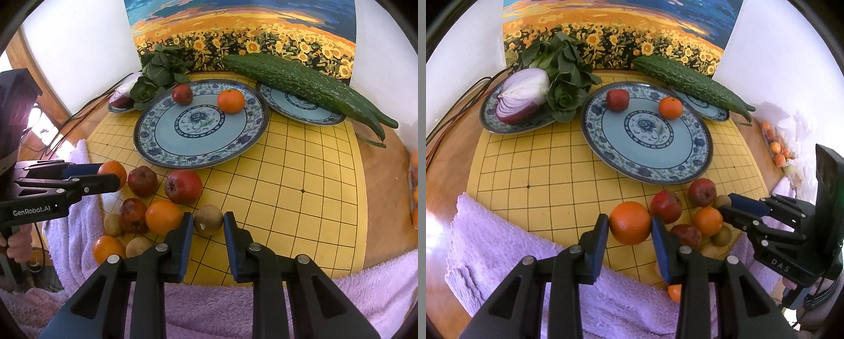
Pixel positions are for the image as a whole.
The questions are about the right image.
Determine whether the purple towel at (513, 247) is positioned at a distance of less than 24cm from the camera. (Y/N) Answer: Y
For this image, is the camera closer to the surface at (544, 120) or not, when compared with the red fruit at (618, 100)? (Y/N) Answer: Y
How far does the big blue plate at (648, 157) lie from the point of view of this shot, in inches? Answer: 7.0in
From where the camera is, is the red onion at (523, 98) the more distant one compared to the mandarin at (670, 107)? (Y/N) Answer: N
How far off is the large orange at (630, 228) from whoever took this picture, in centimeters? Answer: 10.8cm
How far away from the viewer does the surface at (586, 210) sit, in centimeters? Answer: 14.4cm
